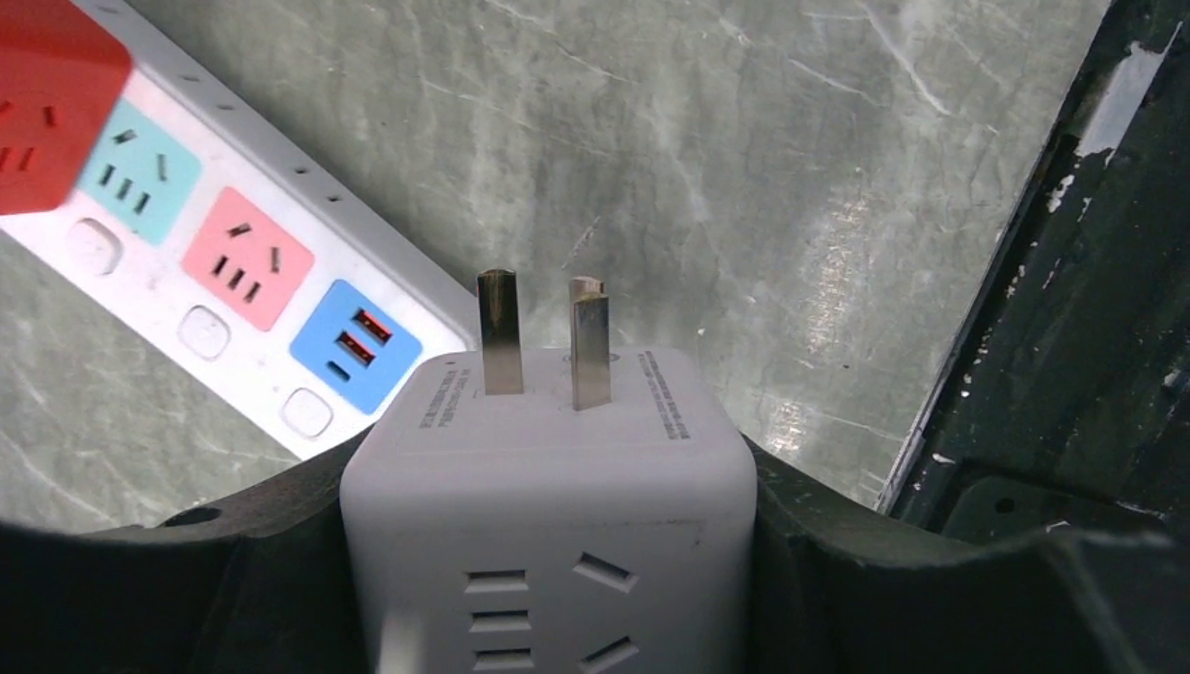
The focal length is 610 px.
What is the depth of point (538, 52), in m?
0.186
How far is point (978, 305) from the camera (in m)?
0.195
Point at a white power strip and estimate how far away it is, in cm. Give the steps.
Location: (221, 245)
Edge pixels: (139, 334), (295, 147)
Span in the image = √((295 - 139)² + (334 - 147)²) = 244 px
Actual span ≈ 8.1 cm
Depth = focal length × actual span / span in the image = 610 × 8.1 / 244 = 20.2 cm
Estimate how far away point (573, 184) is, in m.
0.198
